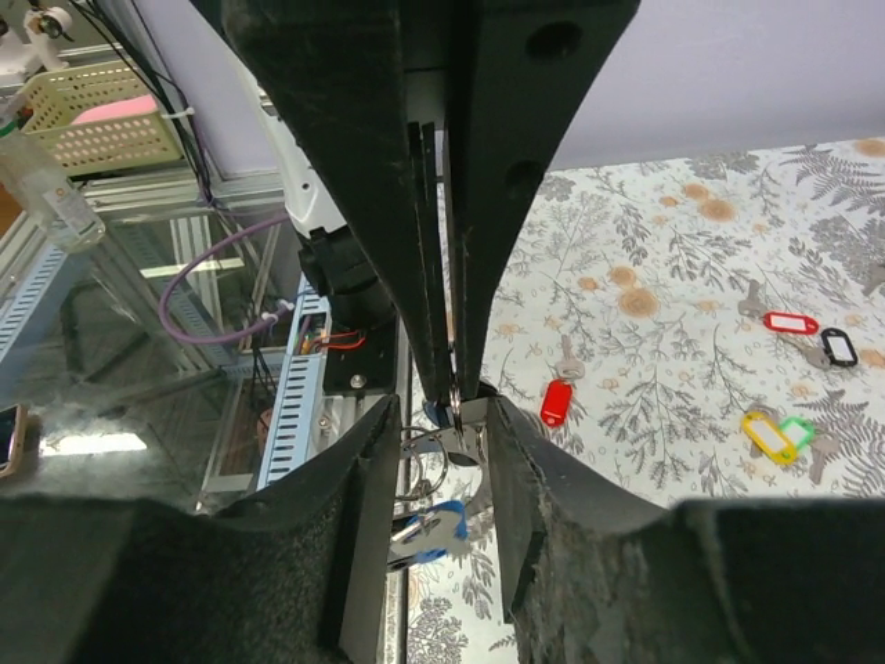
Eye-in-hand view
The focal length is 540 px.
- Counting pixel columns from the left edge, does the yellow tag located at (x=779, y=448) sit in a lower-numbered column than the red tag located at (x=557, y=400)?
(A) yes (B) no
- B
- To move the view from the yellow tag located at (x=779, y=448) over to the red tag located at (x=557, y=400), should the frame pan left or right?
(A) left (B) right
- A
